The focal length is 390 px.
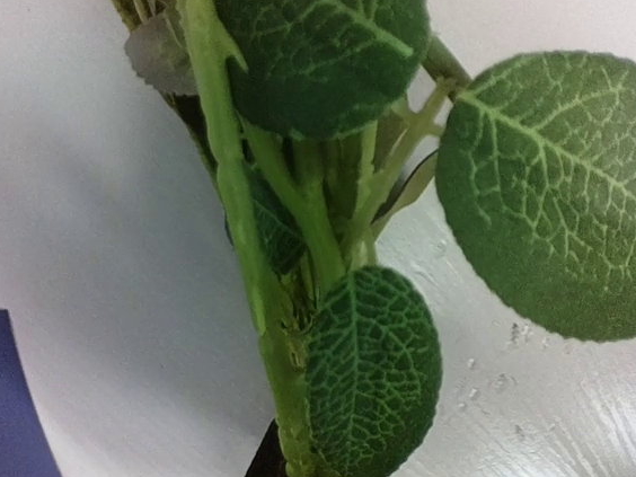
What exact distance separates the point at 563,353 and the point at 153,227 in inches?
4.57

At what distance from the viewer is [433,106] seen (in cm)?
8.2

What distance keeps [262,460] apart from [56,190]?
0.282 ft

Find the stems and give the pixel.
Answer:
(253, 248)

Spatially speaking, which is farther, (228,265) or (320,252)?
(228,265)

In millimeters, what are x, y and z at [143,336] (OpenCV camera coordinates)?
(-46, 26, 94)

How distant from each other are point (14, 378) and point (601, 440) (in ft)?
0.663

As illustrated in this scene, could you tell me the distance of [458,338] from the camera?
0.303 feet

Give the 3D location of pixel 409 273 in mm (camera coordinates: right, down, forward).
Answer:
(22, 8, 90)

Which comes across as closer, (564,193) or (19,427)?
(564,193)

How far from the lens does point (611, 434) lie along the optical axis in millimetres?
97

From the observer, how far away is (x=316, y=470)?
0.229ft

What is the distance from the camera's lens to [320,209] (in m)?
0.068

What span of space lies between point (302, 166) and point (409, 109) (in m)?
0.032

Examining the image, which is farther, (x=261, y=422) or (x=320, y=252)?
(x=261, y=422)

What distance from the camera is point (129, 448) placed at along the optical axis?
0.326ft

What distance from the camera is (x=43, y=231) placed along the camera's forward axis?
91 mm

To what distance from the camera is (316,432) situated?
0.066 meters
